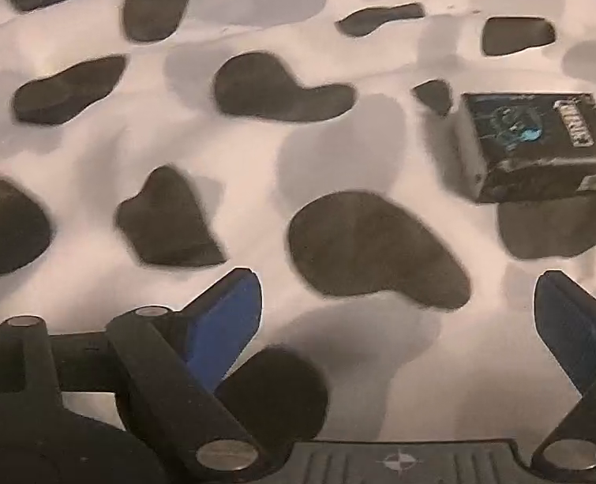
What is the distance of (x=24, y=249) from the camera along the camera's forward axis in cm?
23.2

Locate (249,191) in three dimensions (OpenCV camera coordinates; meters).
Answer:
(-0.021, -0.022, 0.255)

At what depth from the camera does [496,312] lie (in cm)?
22.0

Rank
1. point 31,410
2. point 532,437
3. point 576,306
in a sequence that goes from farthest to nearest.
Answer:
point 532,437 > point 576,306 > point 31,410

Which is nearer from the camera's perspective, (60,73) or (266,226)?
(266,226)

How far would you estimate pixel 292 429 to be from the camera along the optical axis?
0.197 meters

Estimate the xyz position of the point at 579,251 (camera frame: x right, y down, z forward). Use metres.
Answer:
(0.121, 0.007, 0.234)

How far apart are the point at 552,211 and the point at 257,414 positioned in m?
0.155

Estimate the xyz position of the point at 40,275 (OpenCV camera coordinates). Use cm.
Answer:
(-10.5, 1.6, 22.3)

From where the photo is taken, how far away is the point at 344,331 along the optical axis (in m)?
0.219

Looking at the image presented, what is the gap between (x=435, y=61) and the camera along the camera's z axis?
30.4 centimetres

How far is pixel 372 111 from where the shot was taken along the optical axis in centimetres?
28.1

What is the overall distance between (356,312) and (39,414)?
0.161 metres

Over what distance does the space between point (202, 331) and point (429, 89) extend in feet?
0.717

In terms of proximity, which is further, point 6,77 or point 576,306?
point 6,77

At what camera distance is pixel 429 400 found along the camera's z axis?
0.201 metres

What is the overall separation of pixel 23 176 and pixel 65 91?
0.178 feet

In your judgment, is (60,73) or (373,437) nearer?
(373,437)

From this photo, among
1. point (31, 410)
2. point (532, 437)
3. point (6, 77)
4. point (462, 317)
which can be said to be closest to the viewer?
point (31, 410)

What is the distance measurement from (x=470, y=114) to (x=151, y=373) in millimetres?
210

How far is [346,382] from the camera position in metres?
0.207

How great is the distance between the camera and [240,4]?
33.3cm

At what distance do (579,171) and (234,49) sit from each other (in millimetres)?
191
